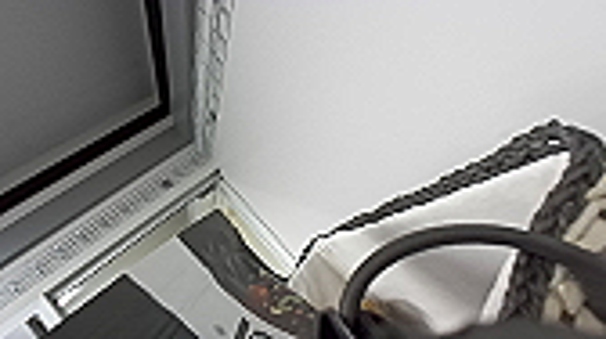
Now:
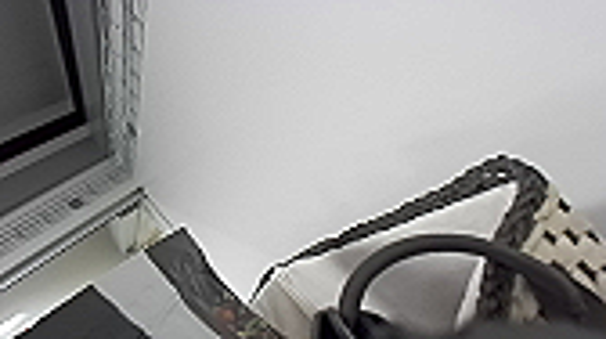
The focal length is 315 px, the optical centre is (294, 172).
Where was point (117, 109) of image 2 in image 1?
[201, 95]
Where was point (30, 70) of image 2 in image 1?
[127, 70]
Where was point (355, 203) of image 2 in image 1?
[432, 152]
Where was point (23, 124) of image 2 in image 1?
[121, 118]
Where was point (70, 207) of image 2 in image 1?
[161, 188]
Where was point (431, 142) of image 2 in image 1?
[508, 80]
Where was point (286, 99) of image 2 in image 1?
[366, 61]
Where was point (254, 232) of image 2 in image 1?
[328, 197]
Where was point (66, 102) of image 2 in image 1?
[154, 96]
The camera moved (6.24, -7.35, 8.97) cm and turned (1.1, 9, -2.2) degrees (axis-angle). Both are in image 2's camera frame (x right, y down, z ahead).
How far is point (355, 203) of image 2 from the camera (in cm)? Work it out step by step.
In image 1: (432, 152)
Lens distortion: small
Corrected for the turn = (432, 152) rotated by (-1.1, -9, 2.2) degrees = (377, 163)
Parallax in y = 163 − 203 = -40 px
Pixels from centre = 163 − 172 = -9 px
Depth = (focal length × move down − pixels from centre × move ahead) / parallax = (315 × (-7.35) − (-9) × 8.97) / (-40) = (-2315.25 − (-80.73)) / (-40) = -2234.52 / (-40) = 55.9 cm
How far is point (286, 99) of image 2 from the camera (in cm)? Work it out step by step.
In image 1: (366, 61)
Lens distortion: small
Corrected for the turn = (366, 61) rotated by (-1.1, -9, 2.2) degrees = (319, 72)
Parallax in x = 319 − 286 = 33 px
Pixels from centre = 319 − 294 = 25 px
Depth = (focal length × move right − pixels from centre × move ahead) / parallax = (315 × 6.24 − 25 × 8.97) / 33 = (1965.6 − 224.25) / 33 = 1741.35 / 33 = 52.8 cm
